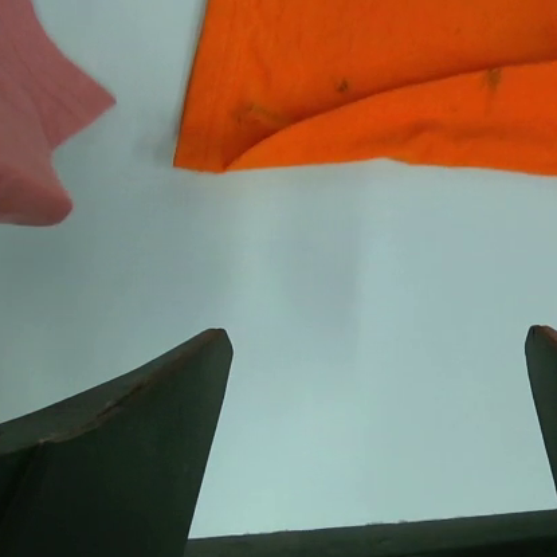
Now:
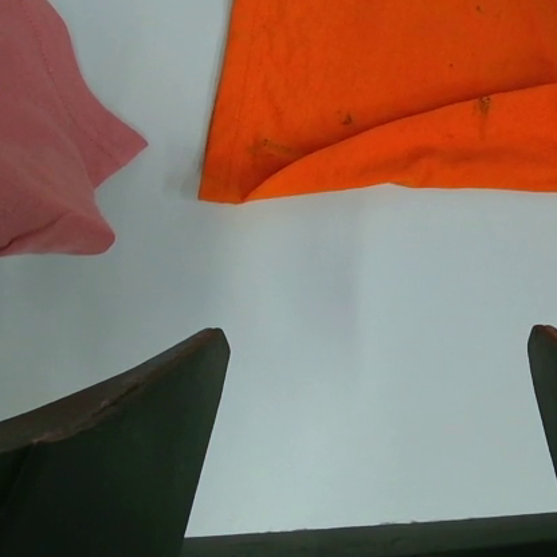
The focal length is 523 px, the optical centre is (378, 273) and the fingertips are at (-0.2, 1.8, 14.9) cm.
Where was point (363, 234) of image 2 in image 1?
[356, 214]
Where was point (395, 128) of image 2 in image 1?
[395, 97]
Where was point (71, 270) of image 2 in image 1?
[25, 243]
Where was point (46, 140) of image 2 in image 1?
out of view
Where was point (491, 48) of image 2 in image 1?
[502, 14]
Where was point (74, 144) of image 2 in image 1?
[25, 96]
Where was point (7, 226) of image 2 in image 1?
out of view
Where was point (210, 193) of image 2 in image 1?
[187, 160]
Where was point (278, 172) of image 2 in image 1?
[264, 140]
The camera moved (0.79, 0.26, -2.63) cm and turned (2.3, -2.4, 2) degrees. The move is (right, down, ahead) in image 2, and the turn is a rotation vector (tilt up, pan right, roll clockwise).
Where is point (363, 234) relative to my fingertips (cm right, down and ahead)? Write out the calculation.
Match in image 1: (356, 214)
Lens distortion: small
Without the rotation = (356, 214) rotated by (-2.3, 2.4, -2) degrees = (376, 236)
Disparity in x = 376 - 363 = 13 px
Pixels from centre = 376 - 378 = -2 px
Depth = (focal length * move right - pixels from centre * move ahead) / disparity = (523 * 0.79 - (-2) * (-2.63)) / 13 = (413.17 - 5.26) / 13 = 407.91 / 13 = 31.4 cm
Right of the camera = (x - centre x) * depth / focal length = (363 - 378) * 31.4 / 523 = -0.9 cm
Down from the camera = (y - centre y) * depth / focal length = (234 - 273) * 31.4 / 523 = -2.3 cm
Offset = (right, down, depth) - fingertips = (-0.9, -2.3, 31.4) - (-0.2, 1.8, 14.9) = (-0.7, -4.1, 16.5) cm
If I closed now, would that point be between the fingertips? no
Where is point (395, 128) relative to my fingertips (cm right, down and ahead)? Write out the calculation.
Match in image 1: (395, 97)
Lens distortion: small
Without the rotation = (395, 97) rotated by (-2.3, 2.4, -2) degrees = (411, 119)
Disparity in x = 411 - 395 = 16 px
Pixels from centre = 411 - 378 = 33 px
Depth = (focal length * move right - pixels from centre * move ahead) / disparity = (523 * 0.79 - 33 * (-2.63)) / 16 = (413.17 - (-86.79)) / 16 = 499.96 / 16 = 31.2 cm
Right of the camera = (x - centre x) * depth / focal length = (395 - 378) * 31.2 / 523 = 1.0 cm
Down from the camera = (y - centre y) * depth / focal length = (128 - 273) * 31.2 / 523 = -8.7 cm
Offset = (right, down, depth) - fingertips = (1.0, -8.7, 31.2) - (-0.2, 1.8, 14.9) = (1.2, -10.5, 16.3) cm
If I closed now, would that point be between the fingertips? no
